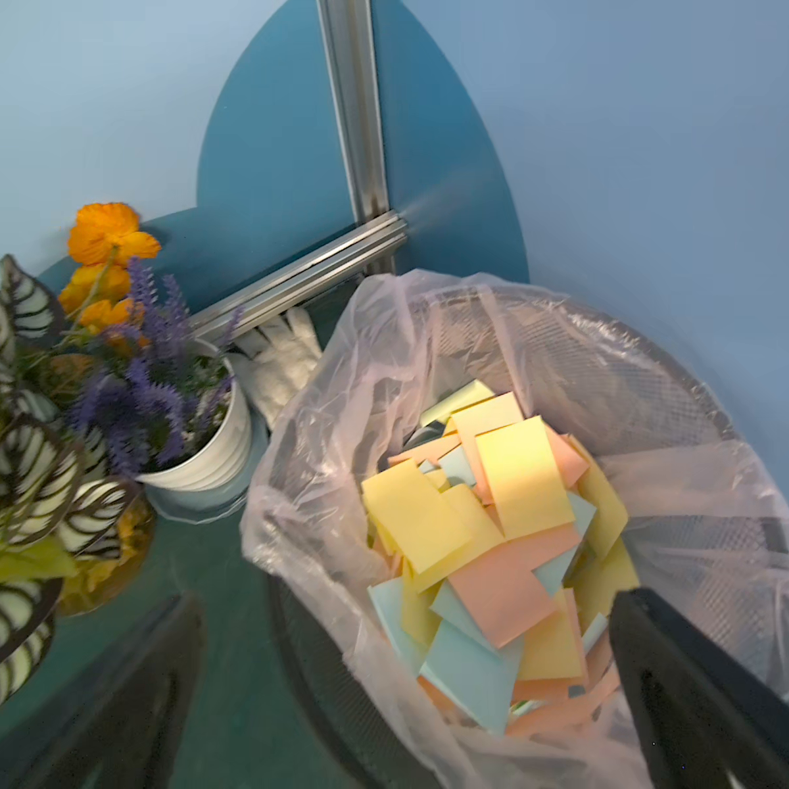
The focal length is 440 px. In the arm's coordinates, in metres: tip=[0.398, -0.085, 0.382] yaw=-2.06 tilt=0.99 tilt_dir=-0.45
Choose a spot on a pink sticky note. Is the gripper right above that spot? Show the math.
Pink sticky note: at (500, 593)
Where the gripper would land: (419, 650)
Offset right in the picture ≈ 0.051 m
Offset up in the picture ≈ 0.029 m
Picture right, in the arm's axes = (cos(yaw), sin(yaw)) = (cos(-2.06), sin(-2.06)) = (-0.470, -0.883)
Picture up, in the arm's axes = (-sin(yaw), cos(yaw)) = (0.883, -0.470)
Move = offset right · picture right + offset up · picture up = 0.051 · (-0.470, -0.883) + 0.029 · (0.883, -0.470) = (0.002, -0.059) m
New position = tip + move = (0.398, -0.085) + (0.002, -0.059) = (0.400, -0.144) m
Distance to move = √(0.002² + (-0.059)²) = 0.059 m
Lined up (within 0.02 m)? 0.059 ≥ 0.02, so no
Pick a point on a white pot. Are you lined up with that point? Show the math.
White pot: at (215, 464)
Where the gripper would land: (419, 650)
Offset right in the picture ≈ -0.187 m
Offset up in the picture ≈ 0.141 m
Picture right, in the arm's axes = (cos(yaw), sin(yaw)) = (cos(-2.06), sin(-2.06)) = (-0.470, -0.883)
Picture up, in the arm's axes = (-sin(yaw), cos(yaw)) = (0.883, -0.470)
Move = offset right · picture right + offset up · picture up = -0.187 · (-0.470, -0.883) + 0.141 · (0.883, -0.470) = (0.212, 0.099) m
New position = tip + move = (0.398, -0.085) + (0.212, 0.099) = (0.610, 0.014) m
Distance to move = √(0.212² + 0.099²) = 0.234 m
Lined up (within 0.02 m)? 0.234 ≥ 0.02, so no
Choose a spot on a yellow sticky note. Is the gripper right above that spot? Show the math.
Yellow sticky note: at (518, 461)
Where the gripper would land: (419, 650)
Offset right in the picture ≈ 0.071 m
Offset up in the picture ≈ 0.106 m
Picture right, in the arm's axes = (cos(yaw), sin(yaw)) = (cos(-2.06), sin(-2.06)) = (-0.470, -0.883)
Picture up, in the arm's axes = (-sin(yaw), cos(yaw)) = (0.883, -0.470)
Move = offset right · picture right + offset up · picture up = 0.071 · (-0.470, -0.883) + 0.106 · (0.883, -0.470) = (0.060, -0.113) m
New position = tip + move = (0.398, -0.085) + (0.060, -0.113) = (0.458, -0.198) m
Distance to move = √(0.060² + (-0.113)²) = 0.128 m
Lined up (within 0.02 m)? 0.128 ≥ 0.02, so no
